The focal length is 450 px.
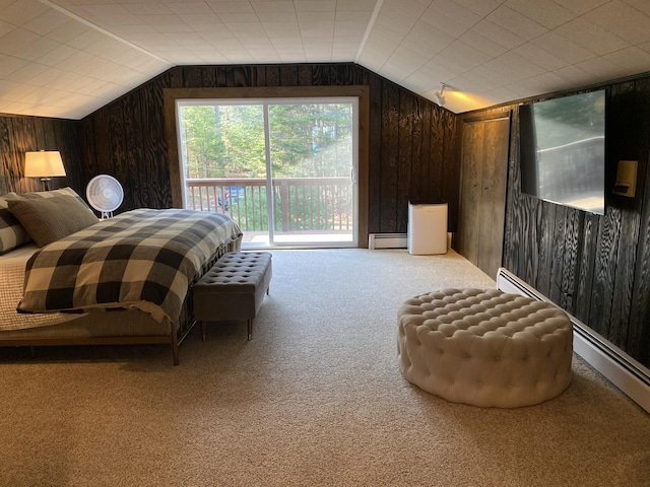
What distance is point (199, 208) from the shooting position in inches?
251

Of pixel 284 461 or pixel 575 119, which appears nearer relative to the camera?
pixel 284 461

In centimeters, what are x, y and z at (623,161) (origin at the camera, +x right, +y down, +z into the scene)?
(165, -45, 252)

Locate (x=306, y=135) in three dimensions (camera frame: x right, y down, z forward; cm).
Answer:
(-24, -140, 586)

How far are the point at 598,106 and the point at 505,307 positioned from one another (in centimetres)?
124

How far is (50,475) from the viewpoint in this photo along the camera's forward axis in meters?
1.95

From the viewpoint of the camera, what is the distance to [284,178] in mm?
6004

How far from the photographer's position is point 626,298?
2.51m

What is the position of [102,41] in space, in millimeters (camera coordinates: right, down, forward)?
(-1929, -1753, 3924)

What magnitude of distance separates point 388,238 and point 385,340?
2.81m

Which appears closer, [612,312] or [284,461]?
[284,461]

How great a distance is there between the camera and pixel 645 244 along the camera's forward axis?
235 cm

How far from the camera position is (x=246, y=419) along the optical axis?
91.4 inches

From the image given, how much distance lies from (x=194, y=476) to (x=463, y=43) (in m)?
3.01

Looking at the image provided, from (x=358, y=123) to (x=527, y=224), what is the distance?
2.62 meters

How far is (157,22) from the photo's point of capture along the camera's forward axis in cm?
366

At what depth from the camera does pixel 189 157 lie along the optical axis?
610 centimetres

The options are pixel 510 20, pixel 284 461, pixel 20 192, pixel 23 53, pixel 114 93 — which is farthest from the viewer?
pixel 114 93

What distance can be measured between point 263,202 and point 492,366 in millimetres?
4502

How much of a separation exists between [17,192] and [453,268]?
14.7 feet

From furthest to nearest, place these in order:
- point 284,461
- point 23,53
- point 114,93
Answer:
1. point 114,93
2. point 23,53
3. point 284,461

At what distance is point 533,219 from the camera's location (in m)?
3.67

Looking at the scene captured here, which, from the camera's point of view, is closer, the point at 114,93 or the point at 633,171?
the point at 633,171
